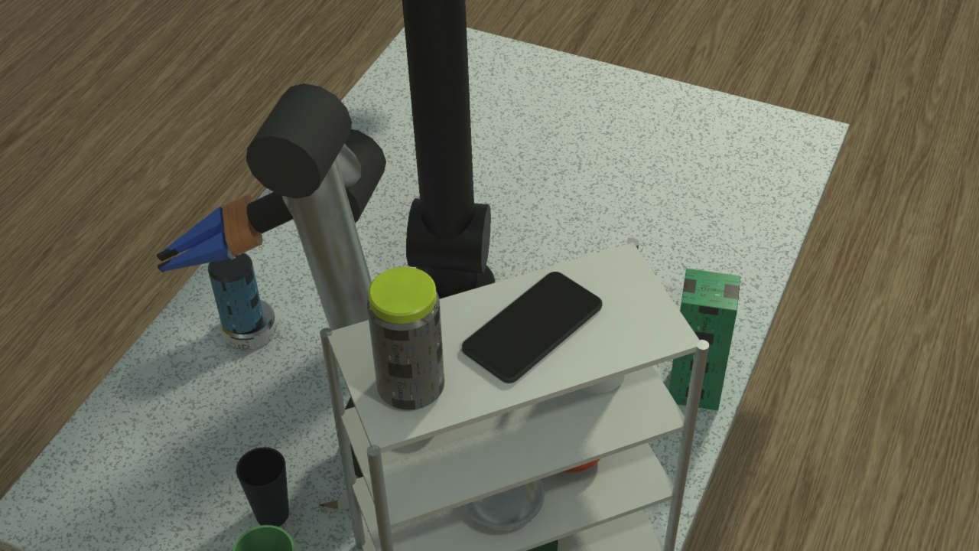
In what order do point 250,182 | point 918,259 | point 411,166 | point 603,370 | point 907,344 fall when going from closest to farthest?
1. point 603,370
2. point 411,166
3. point 907,344
4. point 918,259
5. point 250,182

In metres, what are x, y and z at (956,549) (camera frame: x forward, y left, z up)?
(2.470, -0.923, -0.542)

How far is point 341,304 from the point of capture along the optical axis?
1543mm

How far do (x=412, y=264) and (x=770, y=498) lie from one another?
106.2 centimetres

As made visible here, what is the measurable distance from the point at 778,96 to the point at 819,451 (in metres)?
1.216

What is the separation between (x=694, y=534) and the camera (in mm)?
2503

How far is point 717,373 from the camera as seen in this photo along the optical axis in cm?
179.5

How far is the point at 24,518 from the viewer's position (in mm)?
1742

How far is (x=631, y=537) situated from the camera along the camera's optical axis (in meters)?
1.696

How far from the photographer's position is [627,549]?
1.684m

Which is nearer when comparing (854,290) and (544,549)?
(544,549)

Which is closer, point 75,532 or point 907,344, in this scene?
point 75,532

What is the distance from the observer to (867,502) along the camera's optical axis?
8.365 feet

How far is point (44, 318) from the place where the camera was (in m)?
2.935

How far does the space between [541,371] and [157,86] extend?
250.2 cm

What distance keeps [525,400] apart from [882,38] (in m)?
2.721

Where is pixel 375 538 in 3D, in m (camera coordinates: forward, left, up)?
(1.536, 0.141, -0.323)
